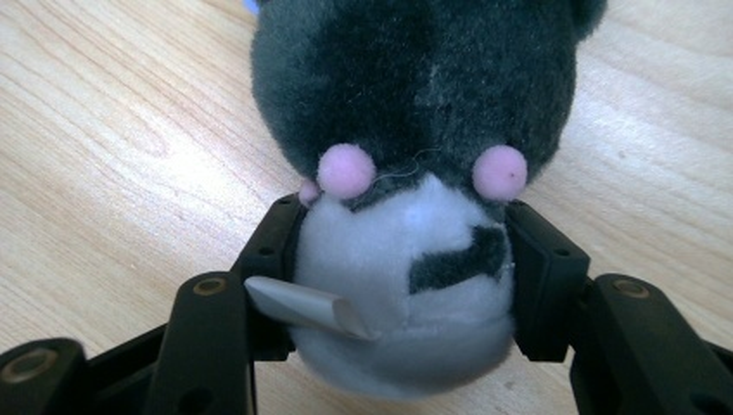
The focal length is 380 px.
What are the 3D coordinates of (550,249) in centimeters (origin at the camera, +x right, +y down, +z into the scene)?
(3.6, 0.8, 7.3)

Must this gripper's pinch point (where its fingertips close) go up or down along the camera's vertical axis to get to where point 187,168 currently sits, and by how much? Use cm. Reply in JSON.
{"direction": "up", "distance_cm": 1.9}

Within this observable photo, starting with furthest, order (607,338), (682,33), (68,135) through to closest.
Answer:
(68,135), (682,33), (607,338)

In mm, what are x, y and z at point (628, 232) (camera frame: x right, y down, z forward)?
(78, 8, 110)

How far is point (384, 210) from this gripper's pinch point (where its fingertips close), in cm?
4.1

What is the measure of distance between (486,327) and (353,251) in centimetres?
3.1

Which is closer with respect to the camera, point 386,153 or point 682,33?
point 386,153

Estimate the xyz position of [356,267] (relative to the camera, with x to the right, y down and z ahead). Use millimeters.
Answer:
(-2, 12, 73)

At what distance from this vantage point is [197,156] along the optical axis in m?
0.12

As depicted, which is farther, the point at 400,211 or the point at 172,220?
the point at 172,220

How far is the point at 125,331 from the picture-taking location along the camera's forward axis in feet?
0.43

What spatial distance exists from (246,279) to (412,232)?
0.110 feet

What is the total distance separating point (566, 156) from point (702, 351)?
6.8 cm

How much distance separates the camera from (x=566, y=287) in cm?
7.2

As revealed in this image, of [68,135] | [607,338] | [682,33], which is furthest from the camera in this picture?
[68,135]

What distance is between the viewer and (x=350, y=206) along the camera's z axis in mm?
75

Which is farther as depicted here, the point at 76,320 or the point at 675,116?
the point at 76,320

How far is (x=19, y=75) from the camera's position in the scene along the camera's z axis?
0.13 m

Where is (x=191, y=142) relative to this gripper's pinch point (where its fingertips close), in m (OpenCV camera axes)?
(-0.066, -0.028, 0.010)

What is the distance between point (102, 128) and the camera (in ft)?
0.41

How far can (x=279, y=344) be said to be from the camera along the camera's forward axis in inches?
3.05

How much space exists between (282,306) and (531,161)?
5.6 cm

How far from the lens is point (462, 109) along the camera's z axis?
0.07 metres

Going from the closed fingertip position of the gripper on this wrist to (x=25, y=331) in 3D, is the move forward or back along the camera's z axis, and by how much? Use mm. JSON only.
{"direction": "forward", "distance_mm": 22}

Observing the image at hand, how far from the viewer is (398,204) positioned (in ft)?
0.24

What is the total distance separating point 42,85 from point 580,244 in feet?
0.60

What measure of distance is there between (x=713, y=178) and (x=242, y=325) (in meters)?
0.13
